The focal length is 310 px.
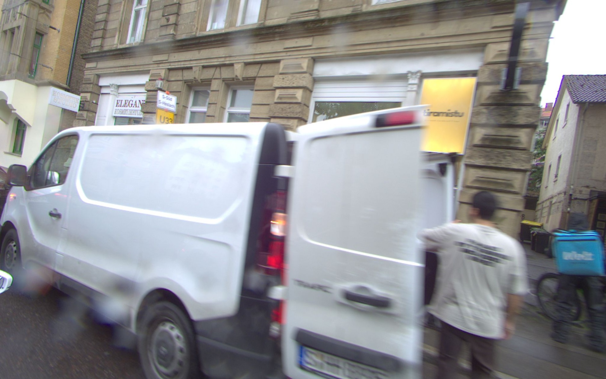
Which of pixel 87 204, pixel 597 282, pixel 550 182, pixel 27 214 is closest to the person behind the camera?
pixel 87 204

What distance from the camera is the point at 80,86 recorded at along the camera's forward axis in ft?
40.6

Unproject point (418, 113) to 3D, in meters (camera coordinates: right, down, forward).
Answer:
(0.54, -0.39, 1.49)

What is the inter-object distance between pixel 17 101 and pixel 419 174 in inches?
750

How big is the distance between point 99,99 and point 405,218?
14300 mm

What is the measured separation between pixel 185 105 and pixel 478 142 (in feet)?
26.7

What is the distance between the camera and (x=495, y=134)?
16.9 ft

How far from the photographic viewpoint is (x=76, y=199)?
293 cm

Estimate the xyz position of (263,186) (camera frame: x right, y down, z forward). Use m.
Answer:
(-0.25, -0.07, 1.90)

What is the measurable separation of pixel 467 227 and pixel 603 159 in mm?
18610

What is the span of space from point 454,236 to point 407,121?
3.56 ft

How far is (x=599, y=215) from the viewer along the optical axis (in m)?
15.3

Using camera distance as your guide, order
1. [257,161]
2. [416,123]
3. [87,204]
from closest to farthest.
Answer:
[416,123] → [257,161] → [87,204]

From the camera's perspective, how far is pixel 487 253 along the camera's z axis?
212 centimetres

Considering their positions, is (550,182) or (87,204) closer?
(87,204)

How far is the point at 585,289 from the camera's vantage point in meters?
3.80

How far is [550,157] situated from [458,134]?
2086 centimetres

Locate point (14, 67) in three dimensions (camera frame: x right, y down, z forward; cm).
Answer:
(-1315, -570, 1415)

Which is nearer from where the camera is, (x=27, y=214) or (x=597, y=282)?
(x=27, y=214)

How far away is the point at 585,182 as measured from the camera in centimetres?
1533

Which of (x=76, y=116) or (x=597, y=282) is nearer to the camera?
(x=597, y=282)

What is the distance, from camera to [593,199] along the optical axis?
47.8ft

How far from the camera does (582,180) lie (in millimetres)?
15397
